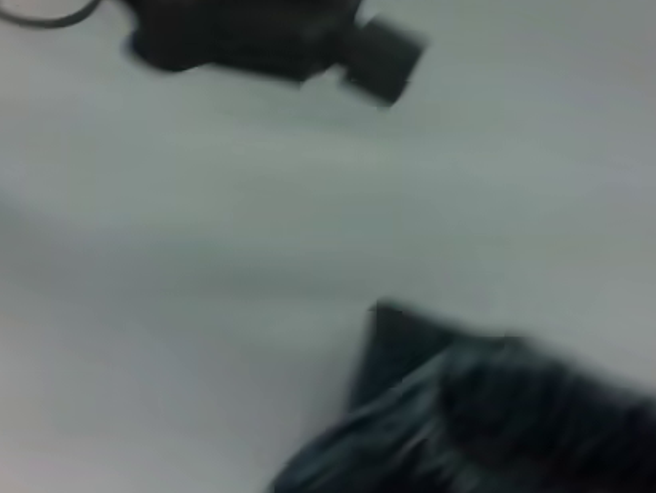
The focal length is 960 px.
### What's the distance from my viewpoint to the surface at (420, 138)? In millimeters, please. Roughly is fine. Say it as you would aloud.
Four hundred sixty-four millimetres.

### distance camera the surface at (243, 404)
In millimeters, please. Roughly is fine. Say it as you would aloud.
Three hundred fifty-five millimetres.

### Give the depth of the surface at (647, 260) relative to the camera. In millimeters, please. Roughly is fine. Say it as you would aloud.
Four hundred forty millimetres.

